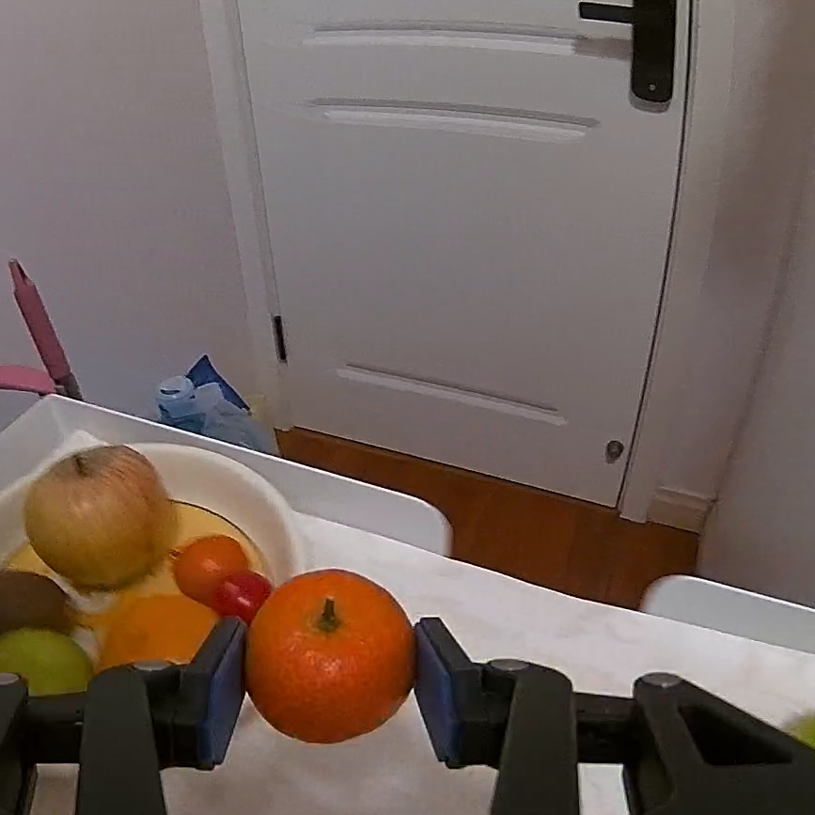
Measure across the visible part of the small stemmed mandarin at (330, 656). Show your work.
Real size ≈ 3.4 cm
Opposite edges: (330, 569), (330, 744)
Apparent size = 744 − 569 = 175 px
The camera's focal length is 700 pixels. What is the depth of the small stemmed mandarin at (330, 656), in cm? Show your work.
Depth = focal length × real size / apparent size = 700 × 3.4 / 175 = 13.6 cm
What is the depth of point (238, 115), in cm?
116.7
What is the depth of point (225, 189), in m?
1.27
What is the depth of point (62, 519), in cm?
31.0
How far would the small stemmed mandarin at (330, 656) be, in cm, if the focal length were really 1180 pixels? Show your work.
Depth = focal length × real size / apparent size = 1180 × 3.4 / 175 = 22.9 cm
